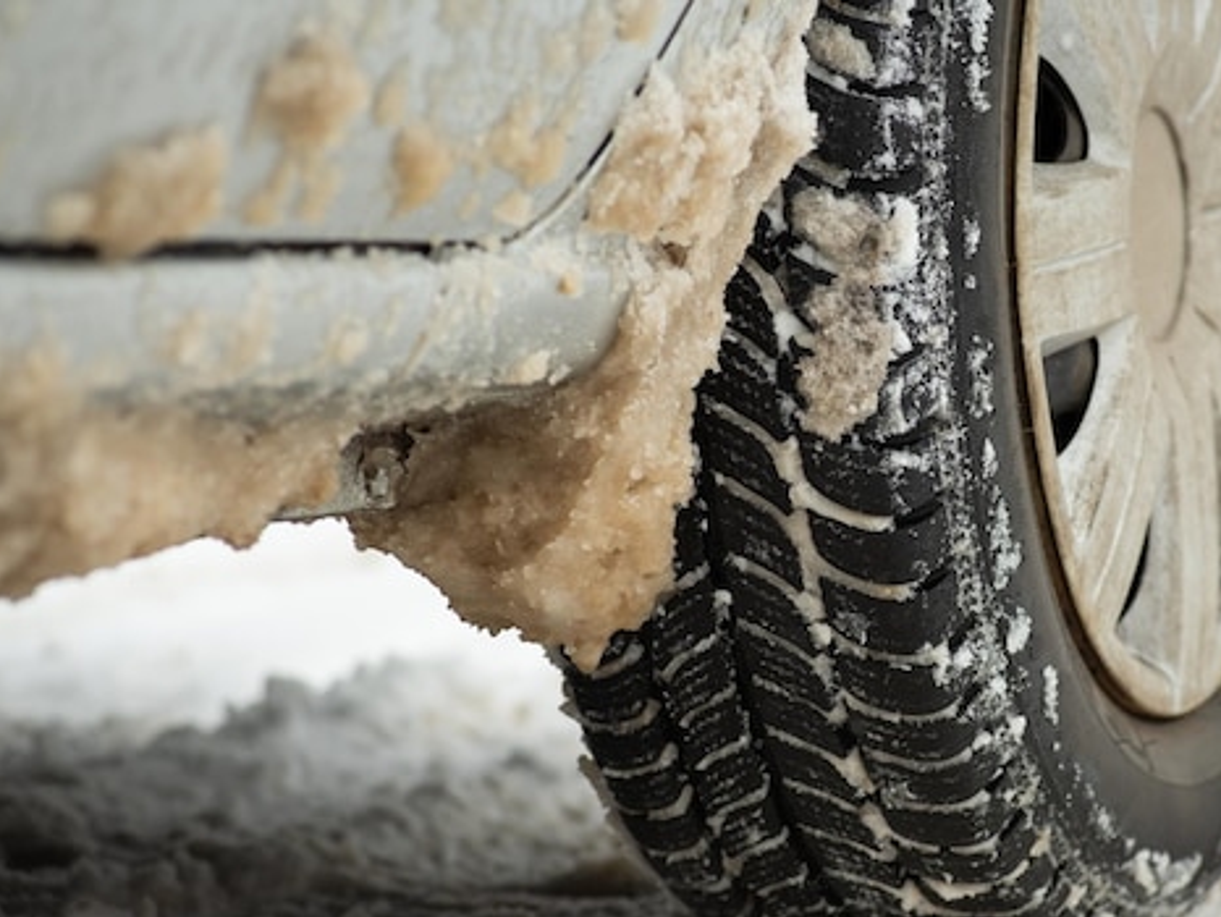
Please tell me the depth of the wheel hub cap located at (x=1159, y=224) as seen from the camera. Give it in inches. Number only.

50.8

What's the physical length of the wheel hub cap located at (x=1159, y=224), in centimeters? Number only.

9.3

